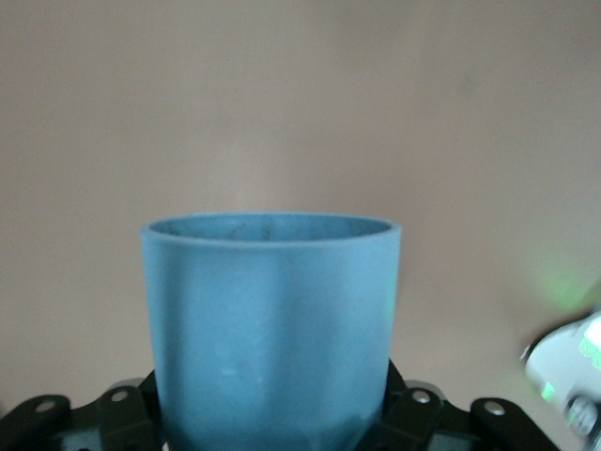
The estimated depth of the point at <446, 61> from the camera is 37 centimeters.
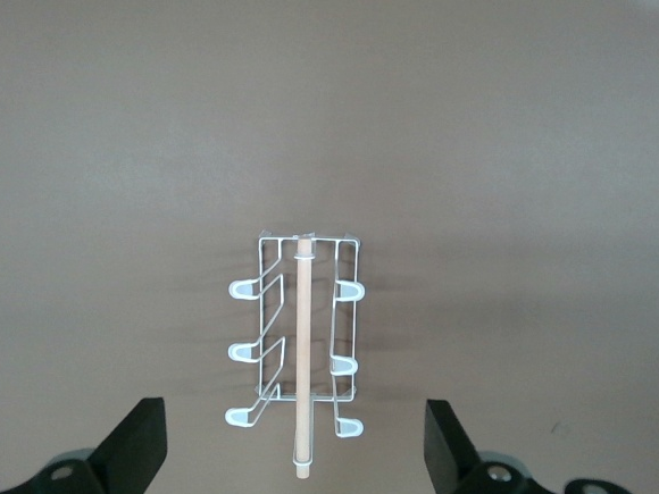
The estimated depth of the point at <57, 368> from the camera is 61 centimeters.
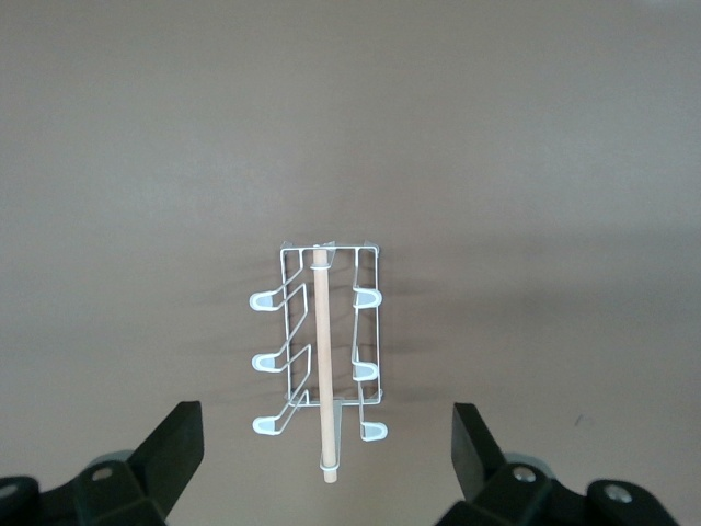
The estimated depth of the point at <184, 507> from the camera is 65 centimeters.
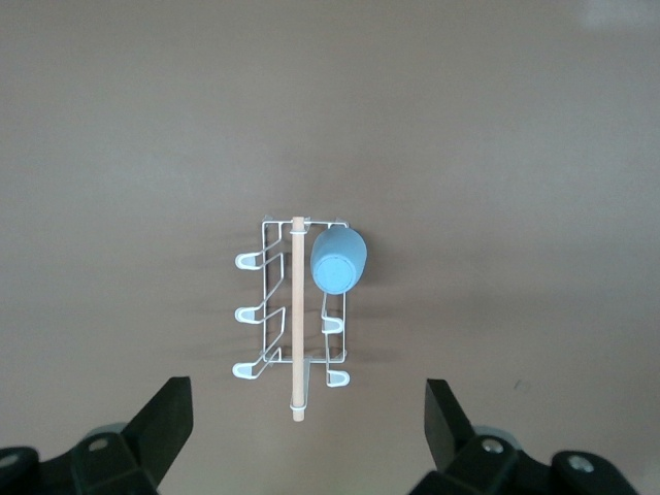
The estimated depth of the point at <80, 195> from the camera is 62 centimeters.
